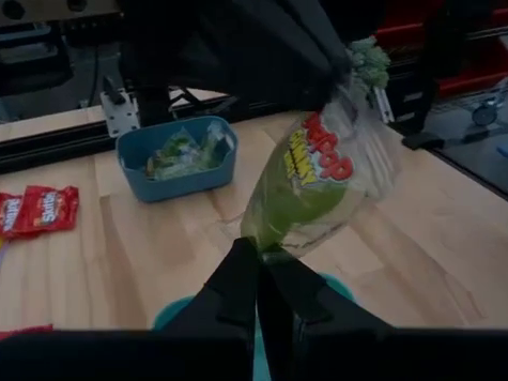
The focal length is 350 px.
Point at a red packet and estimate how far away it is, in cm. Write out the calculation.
Location: (47, 214)
Opposite edges: (20, 210), (77, 210)
Size in the image = 77 - 20 = 57 px
Actual size ~ 6.8 cm
Distance = focal length * actual size / size in the image = 350 * 6.8 / 57 = 41.8 cm
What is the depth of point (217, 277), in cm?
7.8
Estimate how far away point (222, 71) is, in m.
0.107
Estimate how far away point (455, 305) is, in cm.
31.6
